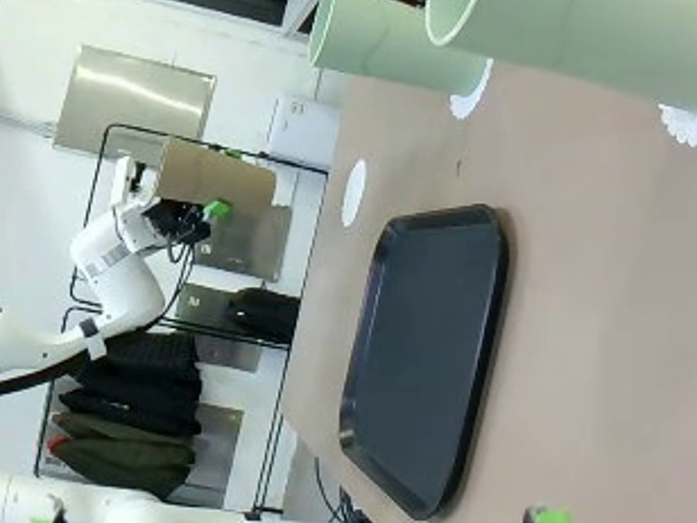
the spot at x=5, y=275 z-depth - 4.2 m.
the spot at x=121, y=517 distance from viewpoint - 1.0 m.
the spot at x=5, y=275 ↔ the spot at x=476, y=3 distance - 4.4 m.
the spot at x=168, y=453–the spot at x=37, y=44 distance - 2.4 m.
nearer of the spot at x=528, y=198 and the spot at x=476, y=3 - The spot at x=476, y=3.
lens-to-spot at x=116, y=127 distance - 4.4 m.
